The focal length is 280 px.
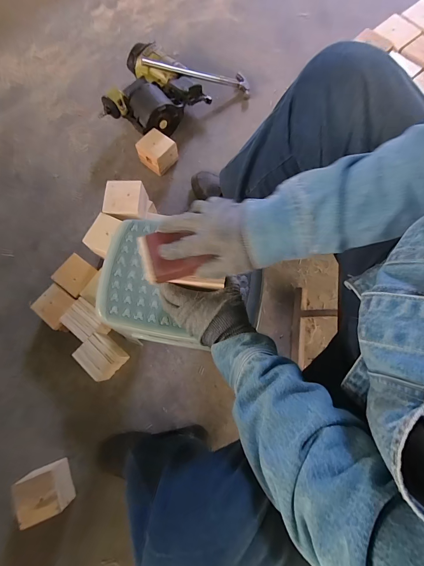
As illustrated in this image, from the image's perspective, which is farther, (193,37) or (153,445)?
(193,37)

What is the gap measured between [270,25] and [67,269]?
3.920ft

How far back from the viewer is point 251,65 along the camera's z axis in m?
1.053

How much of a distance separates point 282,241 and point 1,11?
4.979 ft

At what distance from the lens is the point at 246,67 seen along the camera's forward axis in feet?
3.417

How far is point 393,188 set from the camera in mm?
300

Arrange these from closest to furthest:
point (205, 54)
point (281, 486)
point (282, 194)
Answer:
point (281, 486)
point (282, 194)
point (205, 54)

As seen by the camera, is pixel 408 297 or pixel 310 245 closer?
pixel 408 297

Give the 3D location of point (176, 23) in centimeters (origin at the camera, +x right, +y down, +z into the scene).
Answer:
(-14.0, -101.6, 110.6)

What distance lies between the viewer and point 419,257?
9.76 inches

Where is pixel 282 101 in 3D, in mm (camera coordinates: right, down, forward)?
(129, -333, 518)

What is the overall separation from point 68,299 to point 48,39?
1151mm

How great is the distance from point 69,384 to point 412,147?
2.977ft

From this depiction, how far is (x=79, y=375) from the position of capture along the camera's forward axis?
0.816 meters

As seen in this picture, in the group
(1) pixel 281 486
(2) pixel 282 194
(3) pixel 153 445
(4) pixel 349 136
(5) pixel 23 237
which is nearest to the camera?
(1) pixel 281 486

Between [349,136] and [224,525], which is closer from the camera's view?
[224,525]

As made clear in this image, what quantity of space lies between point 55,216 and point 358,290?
0.927m

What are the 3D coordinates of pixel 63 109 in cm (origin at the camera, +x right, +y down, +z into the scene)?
(-55.2, -64.7, 105.2)

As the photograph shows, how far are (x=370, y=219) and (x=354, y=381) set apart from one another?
184mm

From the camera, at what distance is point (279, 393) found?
0.310 metres

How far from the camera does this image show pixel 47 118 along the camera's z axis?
3.343ft

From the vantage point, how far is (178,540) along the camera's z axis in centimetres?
27.2

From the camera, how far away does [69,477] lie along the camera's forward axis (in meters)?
0.716
